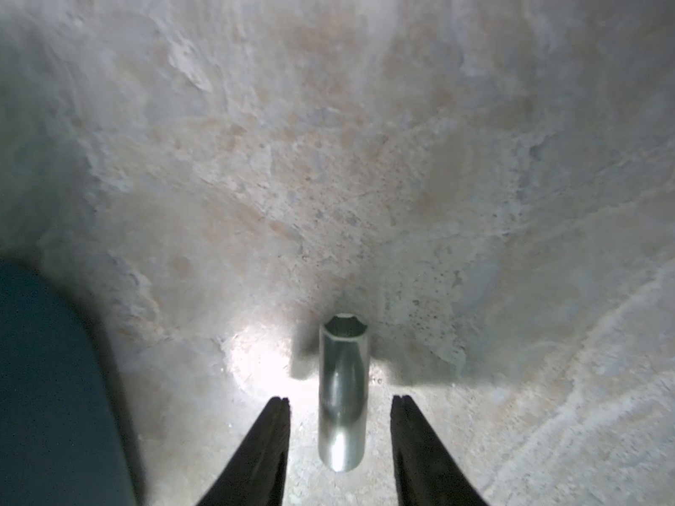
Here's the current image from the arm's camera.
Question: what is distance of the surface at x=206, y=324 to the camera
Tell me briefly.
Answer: The depth of the surface at x=206, y=324 is 0.101 m.

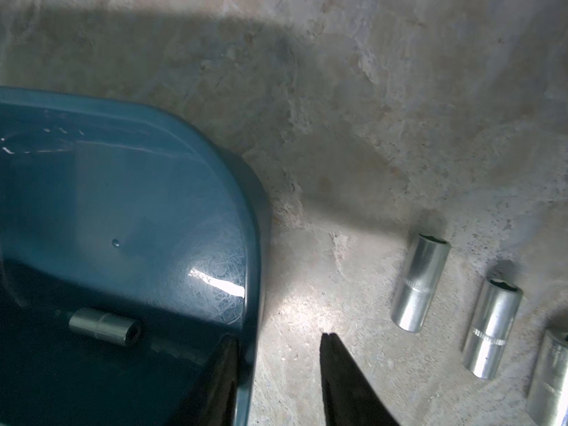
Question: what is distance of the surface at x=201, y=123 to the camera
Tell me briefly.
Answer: The depth of the surface at x=201, y=123 is 0.140 m.

